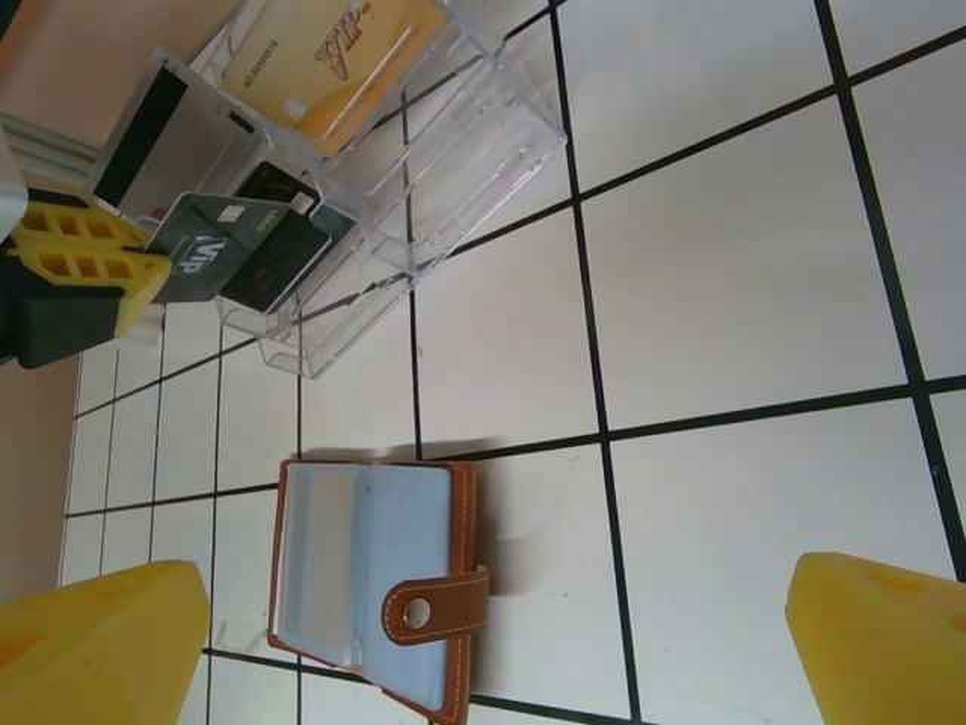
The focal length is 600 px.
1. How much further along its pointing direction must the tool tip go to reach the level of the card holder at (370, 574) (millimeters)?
137mm
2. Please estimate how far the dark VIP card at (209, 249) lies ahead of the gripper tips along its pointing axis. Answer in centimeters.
20.7cm
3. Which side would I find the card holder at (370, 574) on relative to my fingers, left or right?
left
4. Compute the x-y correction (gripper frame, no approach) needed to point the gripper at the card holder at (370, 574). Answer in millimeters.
left 55mm, down 137mm
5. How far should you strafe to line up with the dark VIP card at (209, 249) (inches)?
left 5.2in
